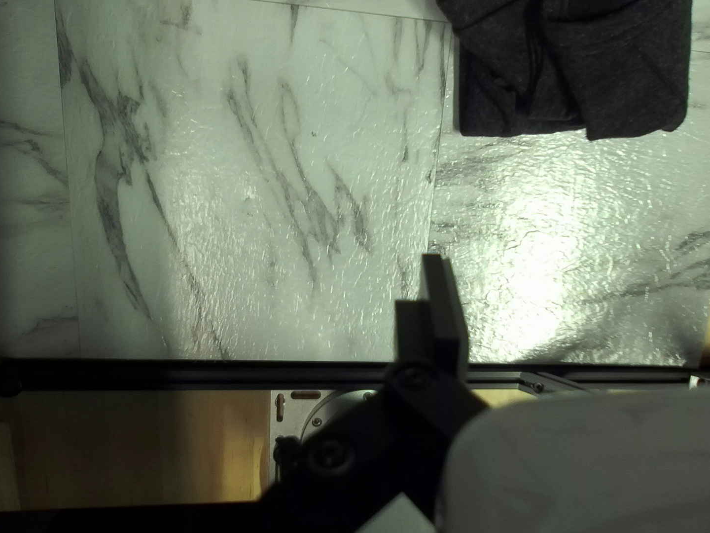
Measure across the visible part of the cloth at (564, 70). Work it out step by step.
Physical size ≈ 17.9 cm
Opposite edges: (458, 70), (688, 70)
Size in pixels = 688 − 458 = 230 px
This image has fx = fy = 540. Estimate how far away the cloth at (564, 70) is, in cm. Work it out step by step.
Depth = focal length × physical size ÷ size in pixels = 540 × 17.9 ÷ 230 = 42.0 cm
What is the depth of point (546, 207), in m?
0.504
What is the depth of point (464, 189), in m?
0.488
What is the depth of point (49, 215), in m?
0.445
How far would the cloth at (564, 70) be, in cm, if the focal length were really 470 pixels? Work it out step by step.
Depth = focal length × physical size ÷ size in pixels = 470 × 17.9 ÷ 230 = 36.6 cm
